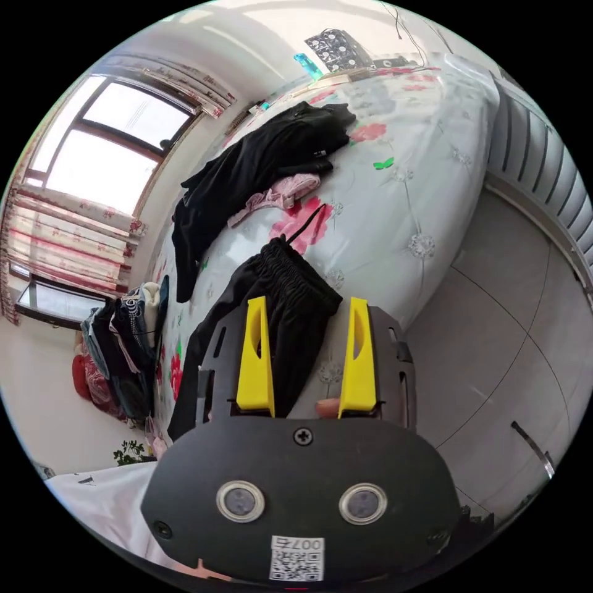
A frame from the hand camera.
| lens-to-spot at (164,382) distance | 63.4cm. |
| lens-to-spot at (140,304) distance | 64.6cm. |
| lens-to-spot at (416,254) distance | 17.2cm. |
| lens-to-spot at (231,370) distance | 7.0cm. |
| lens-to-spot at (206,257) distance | 50.0cm. |
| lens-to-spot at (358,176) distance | 23.2cm. |
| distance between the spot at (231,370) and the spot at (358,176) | 31.8cm. |
